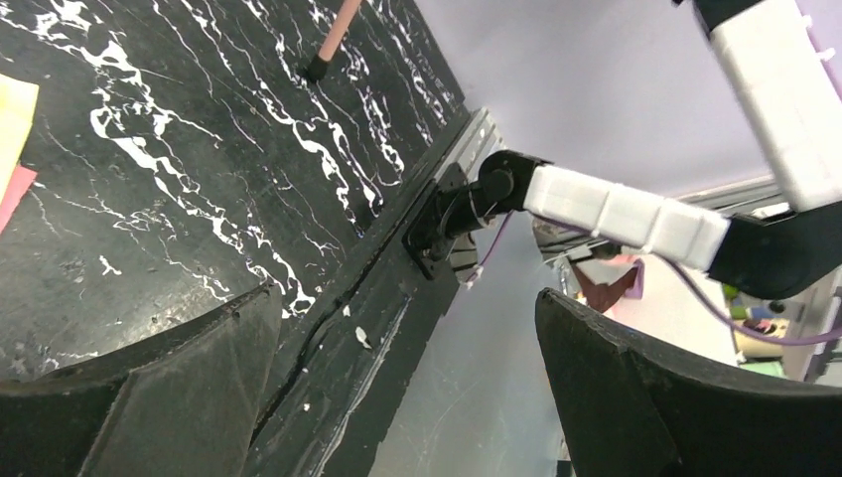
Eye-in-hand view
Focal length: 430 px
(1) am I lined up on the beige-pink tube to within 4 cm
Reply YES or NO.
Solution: NO
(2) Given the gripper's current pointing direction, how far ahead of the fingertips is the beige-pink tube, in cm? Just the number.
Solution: 34.1
